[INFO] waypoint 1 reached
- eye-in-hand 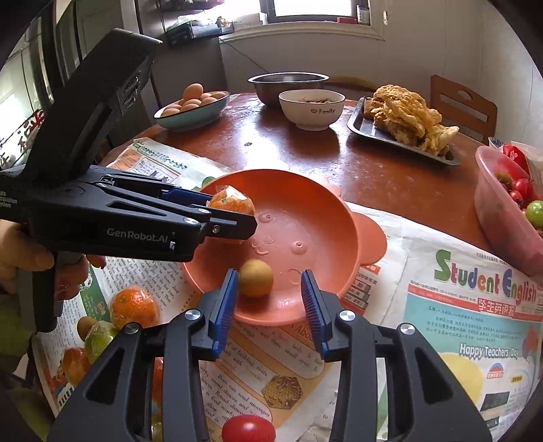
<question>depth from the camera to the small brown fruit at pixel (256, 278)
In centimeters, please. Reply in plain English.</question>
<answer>Maybe 13.0 cm.</answer>
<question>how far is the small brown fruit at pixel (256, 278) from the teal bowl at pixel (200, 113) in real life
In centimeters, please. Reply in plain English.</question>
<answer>That's roughly 36.8 cm.</answer>
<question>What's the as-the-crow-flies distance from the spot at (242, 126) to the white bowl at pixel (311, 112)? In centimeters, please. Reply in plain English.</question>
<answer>Somewhere around 14.6 cm.</answer>
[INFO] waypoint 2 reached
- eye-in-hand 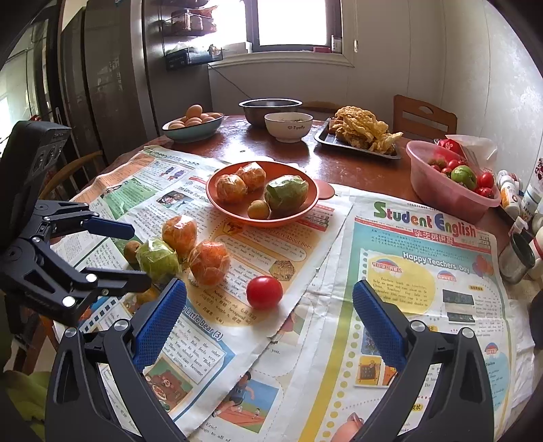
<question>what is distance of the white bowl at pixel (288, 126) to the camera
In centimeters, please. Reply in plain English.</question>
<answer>41.1 cm or so.</answer>
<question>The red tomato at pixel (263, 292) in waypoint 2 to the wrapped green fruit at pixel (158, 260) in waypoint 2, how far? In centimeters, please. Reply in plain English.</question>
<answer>Best guess: 9.7 cm.</answer>
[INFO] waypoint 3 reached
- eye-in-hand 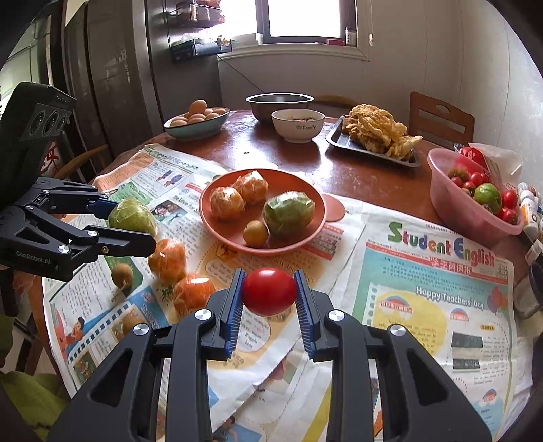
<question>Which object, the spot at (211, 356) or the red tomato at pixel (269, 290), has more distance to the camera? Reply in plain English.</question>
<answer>The red tomato at pixel (269, 290), by depth.</answer>
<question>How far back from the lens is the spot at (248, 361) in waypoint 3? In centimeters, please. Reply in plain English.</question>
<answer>The camera is 13.5 cm from the spot at (248, 361) in waypoint 3.</answer>
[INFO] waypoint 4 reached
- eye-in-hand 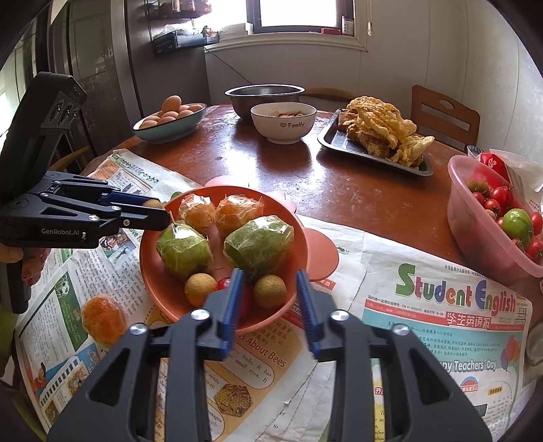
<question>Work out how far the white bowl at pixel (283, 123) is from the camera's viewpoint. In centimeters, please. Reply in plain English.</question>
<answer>The depth is 29.1 cm.</answer>
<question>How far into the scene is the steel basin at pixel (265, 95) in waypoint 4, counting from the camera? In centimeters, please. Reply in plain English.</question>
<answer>Roughly 35.9 cm from the viewpoint.</answer>
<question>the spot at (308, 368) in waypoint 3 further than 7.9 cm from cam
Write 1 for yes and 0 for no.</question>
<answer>1</answer>
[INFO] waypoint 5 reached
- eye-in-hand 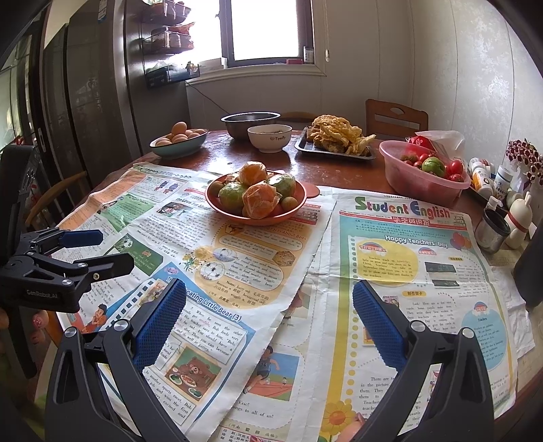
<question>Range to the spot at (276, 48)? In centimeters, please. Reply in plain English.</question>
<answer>100.7 cm or so.</answer>
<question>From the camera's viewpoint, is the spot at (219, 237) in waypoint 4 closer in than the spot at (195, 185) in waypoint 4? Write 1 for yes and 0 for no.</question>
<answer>1</answer>
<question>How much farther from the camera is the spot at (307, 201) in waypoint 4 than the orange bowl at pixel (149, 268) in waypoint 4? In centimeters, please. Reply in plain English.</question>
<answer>Roughly 8.5 cm.</answer>
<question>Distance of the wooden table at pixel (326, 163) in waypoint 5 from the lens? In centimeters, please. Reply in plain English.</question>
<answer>Approximately 44.6 cm.</answer>
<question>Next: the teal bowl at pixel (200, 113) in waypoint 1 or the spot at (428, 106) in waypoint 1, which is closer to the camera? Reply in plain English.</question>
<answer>The teal bowl at pixel (200, 113) in waypoint 1 is nearer the lens.</answer>
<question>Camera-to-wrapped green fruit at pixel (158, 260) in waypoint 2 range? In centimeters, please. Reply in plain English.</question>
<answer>About 16.5 cm from the camera.</answer>
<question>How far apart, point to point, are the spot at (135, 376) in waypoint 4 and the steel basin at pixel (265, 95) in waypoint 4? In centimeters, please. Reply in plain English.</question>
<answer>Somewhere around 44.1 cm.</answer>
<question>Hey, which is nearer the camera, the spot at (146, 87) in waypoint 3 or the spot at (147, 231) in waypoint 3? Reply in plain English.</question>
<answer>The spot at (147, 231) in waypoint 3 is nearer the lens.</answer>
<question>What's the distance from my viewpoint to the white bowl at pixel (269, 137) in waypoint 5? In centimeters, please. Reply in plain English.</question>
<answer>Its depth is about 46.0 cm.</answer>
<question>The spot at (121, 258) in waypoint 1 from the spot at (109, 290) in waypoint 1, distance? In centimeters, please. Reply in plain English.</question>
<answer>Around 3.7 cm.</answer>
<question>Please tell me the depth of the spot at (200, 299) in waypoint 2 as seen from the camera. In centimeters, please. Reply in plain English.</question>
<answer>Somewhere near 17.5 cm.</answer>
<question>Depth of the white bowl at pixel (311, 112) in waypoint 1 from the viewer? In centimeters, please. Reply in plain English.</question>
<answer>The camera is 27.9 cm from the white bowl at pixel (311, 112) in waypoint 1.</answer>
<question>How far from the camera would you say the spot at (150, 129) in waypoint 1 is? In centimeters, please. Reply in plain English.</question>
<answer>Somewhere near 47.2 cm.</answer>
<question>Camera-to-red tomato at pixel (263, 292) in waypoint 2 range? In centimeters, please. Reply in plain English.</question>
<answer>I'd estimate 15.8 cm.</answer>
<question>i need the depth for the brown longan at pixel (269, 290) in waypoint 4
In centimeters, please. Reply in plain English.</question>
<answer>Its depth is about 12.8 cm.</answer>
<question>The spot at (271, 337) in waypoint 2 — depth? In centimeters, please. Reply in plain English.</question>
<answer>The camera is 14.7 cm from the spot at (271, 337) in waypoint 2.</answer>
